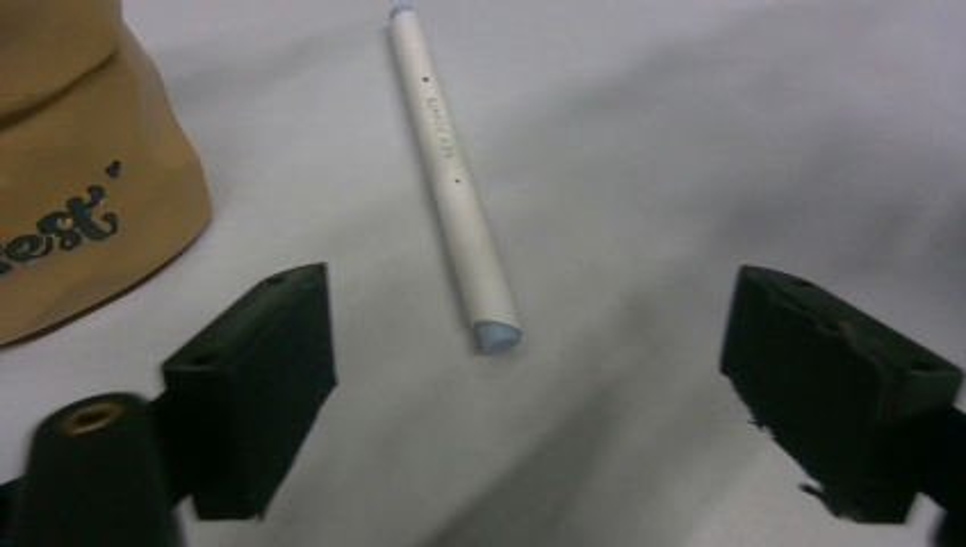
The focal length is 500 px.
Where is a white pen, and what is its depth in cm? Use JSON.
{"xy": [490, 311], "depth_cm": 12.9}
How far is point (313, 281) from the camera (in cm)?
8.7
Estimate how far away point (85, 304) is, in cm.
12.0
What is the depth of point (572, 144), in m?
0.182
